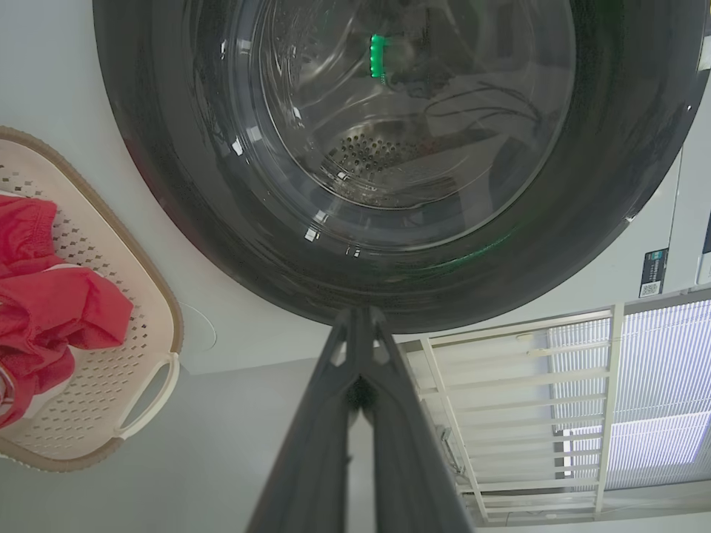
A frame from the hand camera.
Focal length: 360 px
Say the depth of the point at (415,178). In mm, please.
It's about 414 mm away.

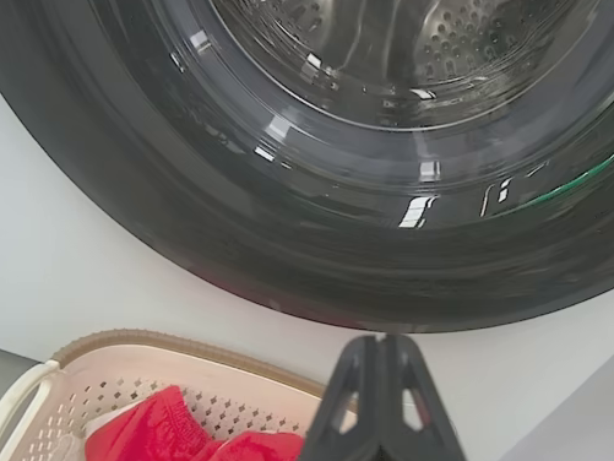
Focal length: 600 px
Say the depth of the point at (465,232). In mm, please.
It's about 420 mm away.

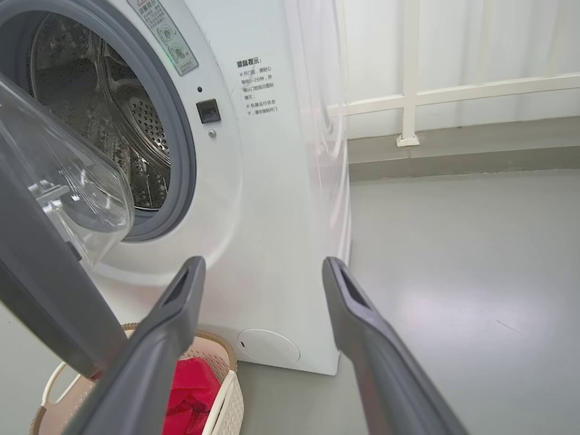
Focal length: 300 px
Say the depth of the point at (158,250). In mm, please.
It's about 481 mm away.

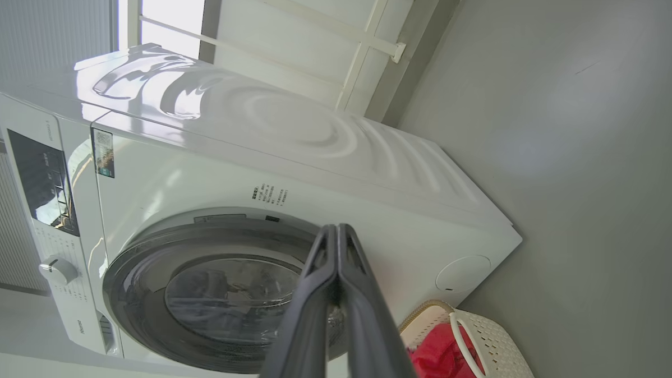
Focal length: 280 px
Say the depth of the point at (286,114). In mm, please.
It's about 631 mm away.

